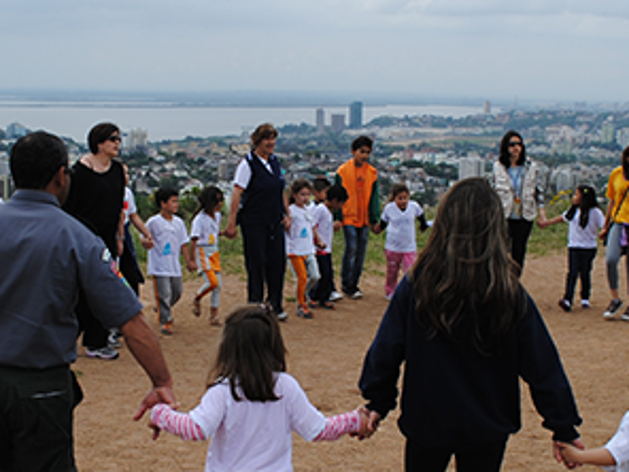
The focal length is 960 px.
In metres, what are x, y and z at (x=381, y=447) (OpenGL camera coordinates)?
(0.46, -1.48, -6.89)

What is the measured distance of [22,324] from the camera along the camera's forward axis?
3674 mm

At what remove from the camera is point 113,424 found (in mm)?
7233

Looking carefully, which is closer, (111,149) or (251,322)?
(251,322)

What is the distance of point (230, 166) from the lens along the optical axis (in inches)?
639

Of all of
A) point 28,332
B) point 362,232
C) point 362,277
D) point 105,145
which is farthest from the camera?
point 362,277

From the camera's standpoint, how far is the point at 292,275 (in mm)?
14213

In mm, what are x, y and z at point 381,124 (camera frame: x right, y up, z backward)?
(3653, 6202, -53038)

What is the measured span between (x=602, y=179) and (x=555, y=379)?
12675mm

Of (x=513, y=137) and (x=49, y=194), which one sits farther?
(x=513, y=137)

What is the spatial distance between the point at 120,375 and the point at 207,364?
2.99ft

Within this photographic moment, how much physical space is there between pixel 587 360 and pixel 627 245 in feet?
7.26

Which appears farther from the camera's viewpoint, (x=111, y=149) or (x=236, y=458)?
(x=111, y=149)

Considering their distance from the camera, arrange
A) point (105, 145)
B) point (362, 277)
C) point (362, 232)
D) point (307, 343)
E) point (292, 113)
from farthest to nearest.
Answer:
point (292, 113), point (362, 277), point (362, 232), point (307, 343), point (105, 145)

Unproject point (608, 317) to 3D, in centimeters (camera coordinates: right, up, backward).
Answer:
(344, -94, -1155)

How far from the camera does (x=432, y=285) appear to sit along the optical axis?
12.1 ft

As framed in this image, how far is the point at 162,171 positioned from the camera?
1636 centimetres

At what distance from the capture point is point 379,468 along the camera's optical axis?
6.44 meters

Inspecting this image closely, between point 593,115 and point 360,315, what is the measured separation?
4598 cm

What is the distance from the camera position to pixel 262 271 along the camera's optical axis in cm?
1004

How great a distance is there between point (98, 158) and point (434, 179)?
1014 centimetres

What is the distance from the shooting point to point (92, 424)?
7205mm

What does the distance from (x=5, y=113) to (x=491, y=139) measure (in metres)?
23.0
